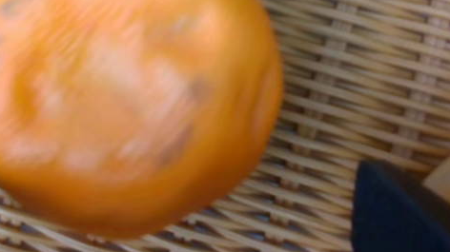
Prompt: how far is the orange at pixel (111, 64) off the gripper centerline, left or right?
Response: Left by 11 mm.

